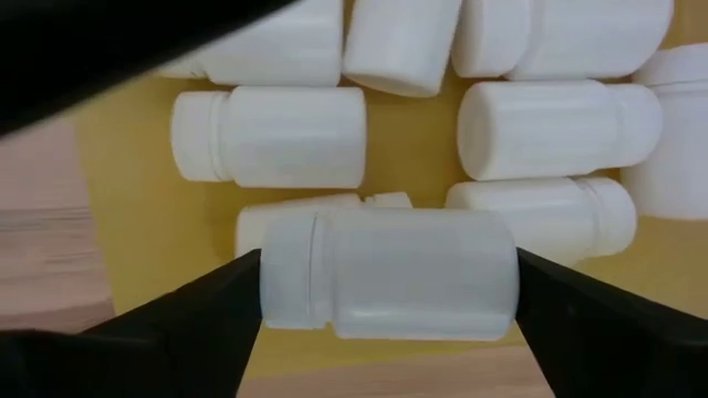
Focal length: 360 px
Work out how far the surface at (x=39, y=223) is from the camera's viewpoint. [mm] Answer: Approximately 168 millimeters
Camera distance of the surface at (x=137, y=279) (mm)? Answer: Approximately 176 millimeters
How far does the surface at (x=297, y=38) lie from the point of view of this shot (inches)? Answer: Approximately 4.9 inches
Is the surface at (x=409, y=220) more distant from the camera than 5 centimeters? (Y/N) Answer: Y
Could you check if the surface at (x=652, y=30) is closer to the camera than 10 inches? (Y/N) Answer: Y
